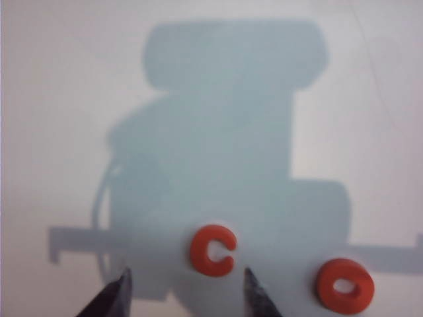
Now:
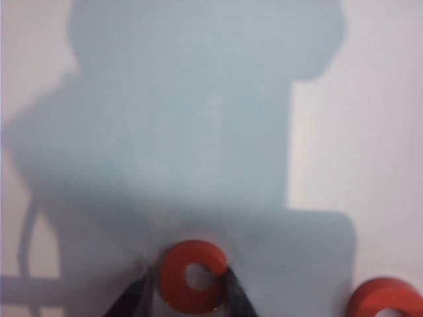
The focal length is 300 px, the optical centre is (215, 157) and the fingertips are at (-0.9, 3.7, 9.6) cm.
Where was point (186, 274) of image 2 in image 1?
[208, 248]
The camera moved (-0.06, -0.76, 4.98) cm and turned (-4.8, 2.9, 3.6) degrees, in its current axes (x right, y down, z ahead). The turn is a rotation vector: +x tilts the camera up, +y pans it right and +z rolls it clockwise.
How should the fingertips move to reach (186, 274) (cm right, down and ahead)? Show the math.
In image 1: (208, 248)
Lens distortion: small
With the camera's turn undone = (208, 248) rotated by (4.8, -2.9, -3.6) degrees = (198, 222)
Parallax in y = 222 − 274 = -52 px
Pixels from centre = 222 − 157 = 65 px
Depth = (focal length × move down − pixels from centre × move ahead) / parallax = (300 × (-0.76) − 65 × 4.98) / (-52) = (-228 − 323.7) / (-52) = -551.7 / (-52) = 10.6 cm
Right of the camera = (x − centre x) × depth / focal length = (186 − 215) × 10.6 / 300 = -1.0 cm
Down from the camera = (y − centre y) × depth / focal length = (274 − 157) × 10.6 / 300 = 4.1 cm
From the fingertips = (right, down, depth) − fingertips = (-1.0, 4.1, 10.6) − (-0.9, 3.7, 9.6) = (-0.1, 0.4, 1.0) cm
Is that point where the fingertips would close? maybe
